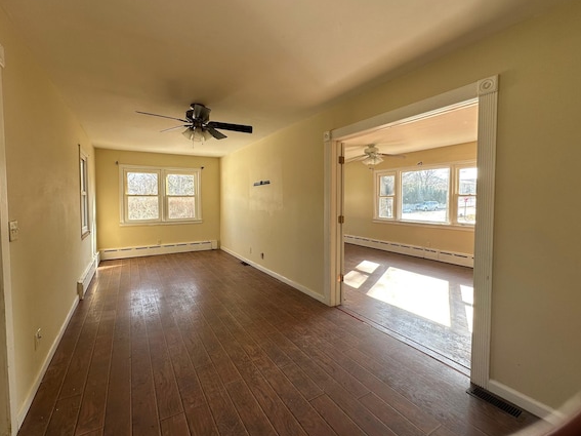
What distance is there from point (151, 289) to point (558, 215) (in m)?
4.37

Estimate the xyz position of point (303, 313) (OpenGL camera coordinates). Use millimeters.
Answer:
(141, -1086, -3228)

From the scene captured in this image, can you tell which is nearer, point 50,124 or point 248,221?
point 50,124

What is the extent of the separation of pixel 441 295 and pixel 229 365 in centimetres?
297

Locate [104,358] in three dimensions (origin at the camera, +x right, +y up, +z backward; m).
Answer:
(-1.57, -1.17, -2.28)

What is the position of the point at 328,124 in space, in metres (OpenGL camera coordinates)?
(0.45, 1.13, -3.35)

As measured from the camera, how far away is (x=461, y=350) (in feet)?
8.28

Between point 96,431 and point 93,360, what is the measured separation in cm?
82

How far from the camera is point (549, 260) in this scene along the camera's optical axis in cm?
176

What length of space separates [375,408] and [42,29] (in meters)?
3.26

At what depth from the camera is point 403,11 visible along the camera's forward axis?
1656mm

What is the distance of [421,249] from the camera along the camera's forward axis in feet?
20.6

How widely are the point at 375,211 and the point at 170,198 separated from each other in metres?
5.15

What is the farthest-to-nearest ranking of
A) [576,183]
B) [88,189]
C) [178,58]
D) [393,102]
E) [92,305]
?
[88,189] > [92,305] > [393,102] > [178,58] > [576,183]

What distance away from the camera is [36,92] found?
203 centimetres

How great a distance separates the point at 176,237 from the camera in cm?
652

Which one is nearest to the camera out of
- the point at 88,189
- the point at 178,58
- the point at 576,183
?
the point at 576,183

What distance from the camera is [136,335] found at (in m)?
2.65

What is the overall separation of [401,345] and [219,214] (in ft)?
17.8

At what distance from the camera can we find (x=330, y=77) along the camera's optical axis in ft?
8.17

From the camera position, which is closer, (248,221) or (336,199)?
(336,199)

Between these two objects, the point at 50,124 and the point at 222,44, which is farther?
the point at 50,124

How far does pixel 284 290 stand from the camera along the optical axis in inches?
158
